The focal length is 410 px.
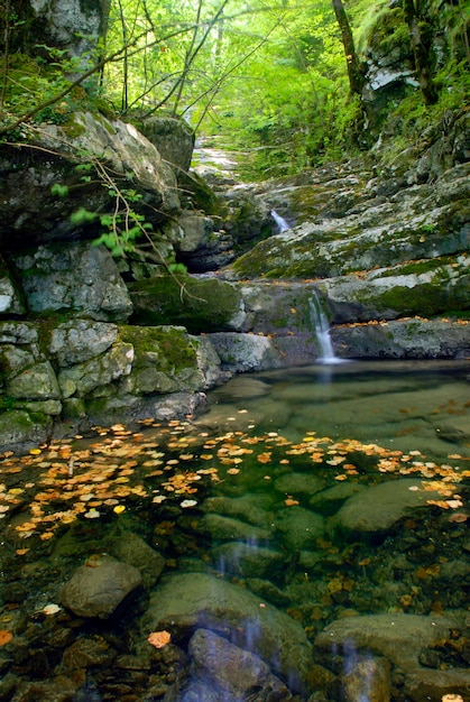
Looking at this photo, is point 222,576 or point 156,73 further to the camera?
point 156,73

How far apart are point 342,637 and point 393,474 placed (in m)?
2.01

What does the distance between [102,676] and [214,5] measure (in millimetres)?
9064

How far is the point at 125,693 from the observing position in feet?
6.73

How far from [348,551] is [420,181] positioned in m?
13.2

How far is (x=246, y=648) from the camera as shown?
228 centimetres

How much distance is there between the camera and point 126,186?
290 inches

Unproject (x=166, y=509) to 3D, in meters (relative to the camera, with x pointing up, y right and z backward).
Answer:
(-1.43, -0.62, -3.66)

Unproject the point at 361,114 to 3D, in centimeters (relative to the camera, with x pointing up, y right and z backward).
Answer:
(1016, 546, -1750)

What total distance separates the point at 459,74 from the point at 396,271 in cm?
697

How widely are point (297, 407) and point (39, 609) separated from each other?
15.1ft

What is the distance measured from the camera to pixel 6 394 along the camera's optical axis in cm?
546

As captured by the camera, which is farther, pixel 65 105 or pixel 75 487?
pixel 65 105

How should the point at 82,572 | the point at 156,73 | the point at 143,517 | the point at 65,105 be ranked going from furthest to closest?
the point at 156,73
the point at 65,105
the point at 143,517
the point at 82,572

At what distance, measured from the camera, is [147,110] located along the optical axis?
10445mm

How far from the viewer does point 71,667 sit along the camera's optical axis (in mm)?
2178

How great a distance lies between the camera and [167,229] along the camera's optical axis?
10070mm

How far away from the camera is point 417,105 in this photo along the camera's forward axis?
14.1 m

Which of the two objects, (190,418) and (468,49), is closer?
(190,418)

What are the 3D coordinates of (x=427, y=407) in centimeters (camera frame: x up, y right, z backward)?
(-84, 286, -603)

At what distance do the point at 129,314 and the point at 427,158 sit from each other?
433 inches

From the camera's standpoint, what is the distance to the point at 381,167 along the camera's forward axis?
14.9m

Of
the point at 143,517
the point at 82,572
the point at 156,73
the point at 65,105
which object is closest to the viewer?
the point at 82,572
